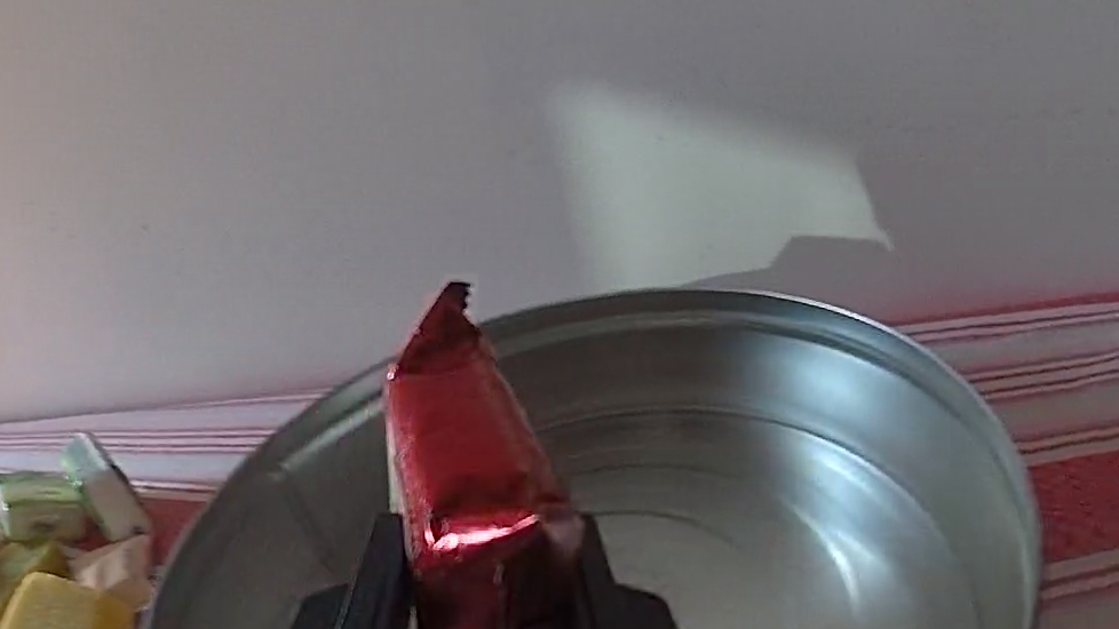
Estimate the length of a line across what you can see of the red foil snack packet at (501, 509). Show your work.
Real span ≈ 2.4 cm
Opposite edges: (404, 524), (567, 499)
Span in the image = √((567 − 404)² + (524 − 499)²) = 165 px
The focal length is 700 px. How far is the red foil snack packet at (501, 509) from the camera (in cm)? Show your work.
Depth = focal length × real span ÷ span in the image = 700 × 2.4 ÷ 165 = 10.2 cm
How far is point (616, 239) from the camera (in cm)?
36.7
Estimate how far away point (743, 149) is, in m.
0.321
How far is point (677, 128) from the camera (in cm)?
32.6
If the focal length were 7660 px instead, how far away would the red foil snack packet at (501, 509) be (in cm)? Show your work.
Depth = focal length × real span ÷ span in the image = 7660 × 2.4 ÷ 165 = 111.4 cm
